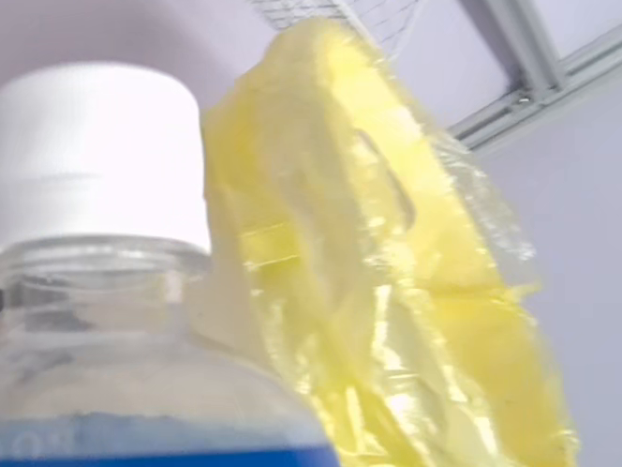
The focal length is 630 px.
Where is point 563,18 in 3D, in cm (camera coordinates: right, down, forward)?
(23.7, -19.9, 80.4)

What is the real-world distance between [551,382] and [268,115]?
26.8 centimetres

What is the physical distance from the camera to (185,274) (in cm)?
8.8

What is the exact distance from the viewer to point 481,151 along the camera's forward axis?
91.1 centimetres

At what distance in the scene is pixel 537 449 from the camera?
16.44 inches

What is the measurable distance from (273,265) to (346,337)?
0.04 m

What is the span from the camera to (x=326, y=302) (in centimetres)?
26.0

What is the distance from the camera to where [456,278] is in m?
0.50

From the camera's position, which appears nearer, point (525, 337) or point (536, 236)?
point (525, 337)

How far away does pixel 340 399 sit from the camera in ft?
0.86

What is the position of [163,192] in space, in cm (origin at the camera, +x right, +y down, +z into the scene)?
(-1.9, -0.5, 8.4)

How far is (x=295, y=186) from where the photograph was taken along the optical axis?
26.7 cm

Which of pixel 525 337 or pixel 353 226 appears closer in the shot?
pixel 353 226

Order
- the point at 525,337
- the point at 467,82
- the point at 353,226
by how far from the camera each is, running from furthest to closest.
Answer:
the point at 467,82 > the point at 525,337 > the point at 353,226

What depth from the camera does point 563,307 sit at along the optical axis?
0.83 m

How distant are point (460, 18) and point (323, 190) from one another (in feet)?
1.79

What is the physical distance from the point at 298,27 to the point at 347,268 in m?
0.13

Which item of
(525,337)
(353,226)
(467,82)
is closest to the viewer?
(353,226)

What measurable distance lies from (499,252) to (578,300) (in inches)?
14.31

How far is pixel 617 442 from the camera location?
0.78 metres

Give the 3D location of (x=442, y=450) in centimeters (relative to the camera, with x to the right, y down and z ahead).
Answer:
(4.8, 8.0, 27.0)

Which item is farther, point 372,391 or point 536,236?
point 536,236
